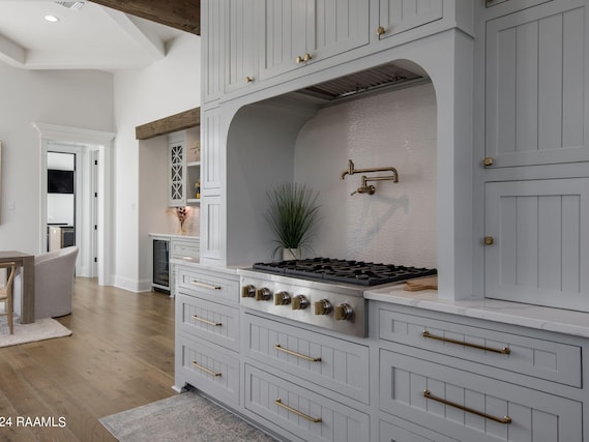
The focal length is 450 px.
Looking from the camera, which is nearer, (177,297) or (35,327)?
(177,297)

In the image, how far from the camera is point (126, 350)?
3.85 meters

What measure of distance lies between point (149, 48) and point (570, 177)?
5.57m

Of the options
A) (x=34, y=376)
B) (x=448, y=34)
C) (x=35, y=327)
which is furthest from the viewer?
(x=35, y=327)

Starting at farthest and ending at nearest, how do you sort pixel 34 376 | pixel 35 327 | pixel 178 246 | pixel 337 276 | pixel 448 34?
pixel 178 246
pixel 35 327
pixel 34 376
pixel 337 276
pixel 448 34

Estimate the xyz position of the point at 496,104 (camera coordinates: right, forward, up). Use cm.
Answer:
(76, 166, 44)

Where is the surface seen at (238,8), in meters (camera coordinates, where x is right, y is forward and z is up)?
(-0.33, 2.64, 1.25)

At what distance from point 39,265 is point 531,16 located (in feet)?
16.9

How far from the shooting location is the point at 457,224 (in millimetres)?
1633

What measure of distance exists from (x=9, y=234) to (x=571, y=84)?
710cm

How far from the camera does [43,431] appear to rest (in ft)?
7.95

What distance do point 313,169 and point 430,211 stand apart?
90 cm

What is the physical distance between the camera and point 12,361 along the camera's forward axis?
358cm

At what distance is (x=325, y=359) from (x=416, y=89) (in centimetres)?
143

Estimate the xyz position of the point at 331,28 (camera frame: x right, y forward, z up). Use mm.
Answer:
(173, 2063, 893)

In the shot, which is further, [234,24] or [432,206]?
[234,24]

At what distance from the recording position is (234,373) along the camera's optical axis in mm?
2525

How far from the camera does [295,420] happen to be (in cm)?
215

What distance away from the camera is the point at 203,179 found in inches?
115

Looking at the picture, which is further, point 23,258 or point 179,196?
point 179,196

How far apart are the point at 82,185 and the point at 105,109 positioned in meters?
1.76

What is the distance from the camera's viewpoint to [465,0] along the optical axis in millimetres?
1650

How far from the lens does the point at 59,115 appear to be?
683 cm
